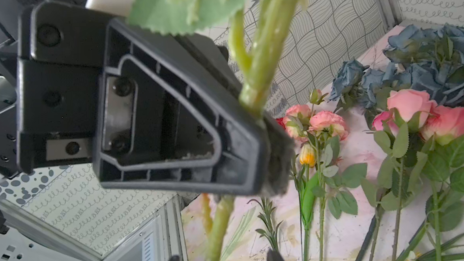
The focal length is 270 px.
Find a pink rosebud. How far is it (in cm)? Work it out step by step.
Location: (451, 121)
Opposite edges: (447, 143), (449, 107)
Size in pixels = sqrt((449 - 447)^2 + (143 - 107)^2) = 36 px
Real size ≈ 4.8 cm
Depth = focal length * real size / size in pixels = 270 * 4.8 / 36 = 36.0 cm
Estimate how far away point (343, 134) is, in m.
0.53
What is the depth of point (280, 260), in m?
0.09
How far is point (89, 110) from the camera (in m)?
0.11
